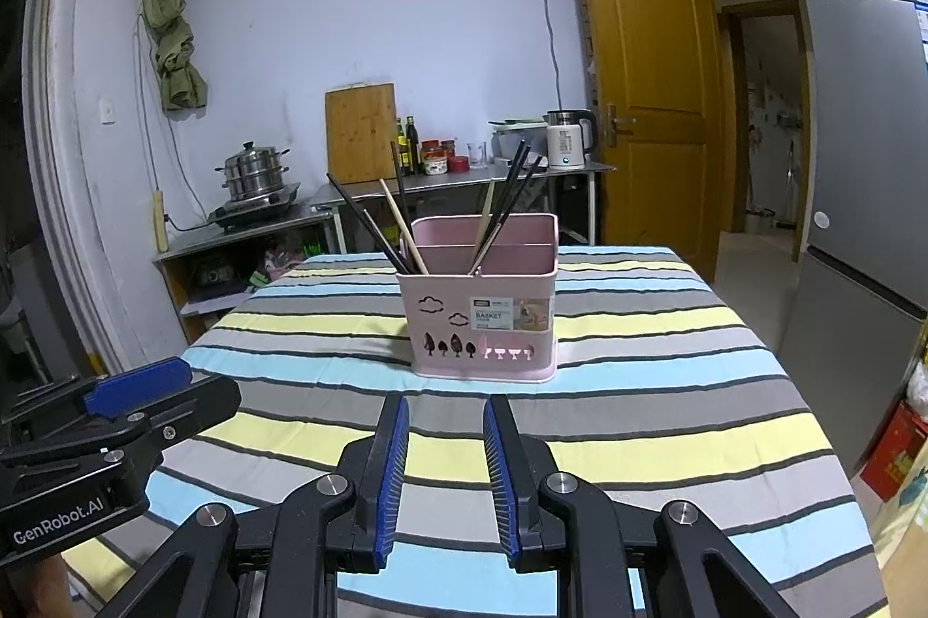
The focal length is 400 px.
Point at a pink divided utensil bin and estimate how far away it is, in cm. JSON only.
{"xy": [486, 326], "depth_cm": 36.3}
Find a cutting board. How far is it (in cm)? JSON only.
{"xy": [360, 114], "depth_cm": 158.4}
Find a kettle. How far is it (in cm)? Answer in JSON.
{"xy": [567, 141], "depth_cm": 138.6}
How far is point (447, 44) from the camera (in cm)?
154.8
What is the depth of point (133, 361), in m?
1.084
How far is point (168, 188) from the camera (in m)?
1.357
